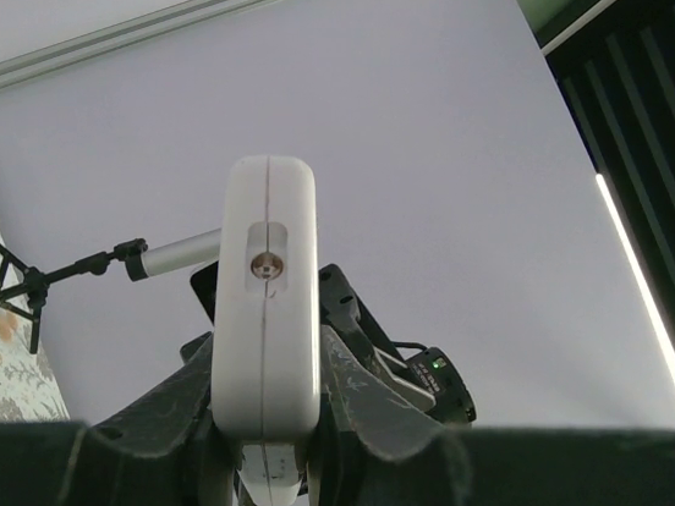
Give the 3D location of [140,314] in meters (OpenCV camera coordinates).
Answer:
(-0.310, 0.097, 0.795)

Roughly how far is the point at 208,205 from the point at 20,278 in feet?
1.00

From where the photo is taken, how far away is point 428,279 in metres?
0.88

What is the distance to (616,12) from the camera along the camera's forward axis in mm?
2120

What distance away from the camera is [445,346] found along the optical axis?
87.3 cm

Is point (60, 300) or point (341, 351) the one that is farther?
point (60, 300)

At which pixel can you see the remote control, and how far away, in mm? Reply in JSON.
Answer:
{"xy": [263, 300], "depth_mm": 87}

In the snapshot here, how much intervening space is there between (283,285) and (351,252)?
77.6cm

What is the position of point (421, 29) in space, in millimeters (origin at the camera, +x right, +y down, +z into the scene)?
(140, -382, 927)

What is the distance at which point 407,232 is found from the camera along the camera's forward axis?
88.4cm

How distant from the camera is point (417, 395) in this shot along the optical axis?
0.997 feet

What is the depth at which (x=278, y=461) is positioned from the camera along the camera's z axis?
92 millimetres

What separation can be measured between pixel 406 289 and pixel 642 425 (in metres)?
0.46

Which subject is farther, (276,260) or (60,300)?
(60,300)

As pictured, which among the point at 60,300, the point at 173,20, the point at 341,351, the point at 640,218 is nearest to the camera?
the point at 341,351

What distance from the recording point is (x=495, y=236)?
35.78 inches

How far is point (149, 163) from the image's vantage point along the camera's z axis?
0.82m

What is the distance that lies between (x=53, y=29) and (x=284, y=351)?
0.86 meters
